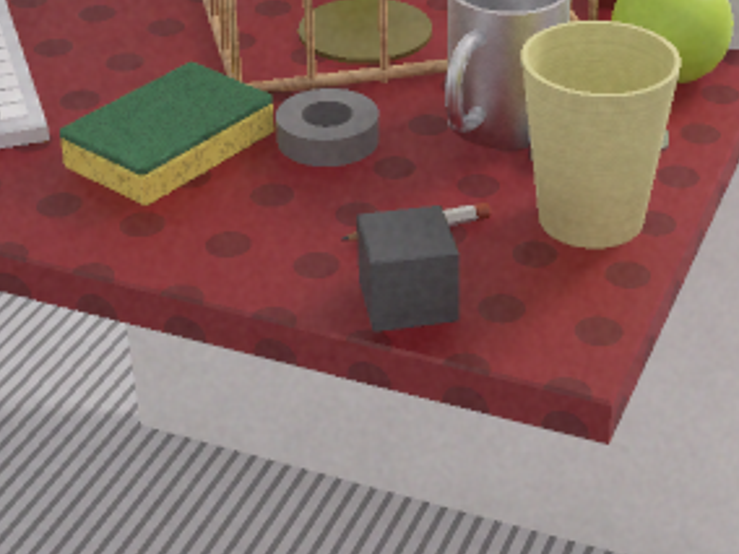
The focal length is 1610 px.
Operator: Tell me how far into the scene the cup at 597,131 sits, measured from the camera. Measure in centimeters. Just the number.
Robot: 86.1
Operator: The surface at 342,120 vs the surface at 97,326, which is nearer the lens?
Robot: surface at 342,120
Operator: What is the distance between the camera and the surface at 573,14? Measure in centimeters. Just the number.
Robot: 113.6
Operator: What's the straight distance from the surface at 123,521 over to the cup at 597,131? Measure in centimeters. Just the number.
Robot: 127.0
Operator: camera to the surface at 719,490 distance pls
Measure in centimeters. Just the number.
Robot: 180.1
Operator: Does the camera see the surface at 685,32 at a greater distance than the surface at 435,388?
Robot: yes
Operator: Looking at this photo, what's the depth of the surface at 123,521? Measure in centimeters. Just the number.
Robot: 200.1
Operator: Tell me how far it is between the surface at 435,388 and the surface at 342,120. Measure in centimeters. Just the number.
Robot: 24.3
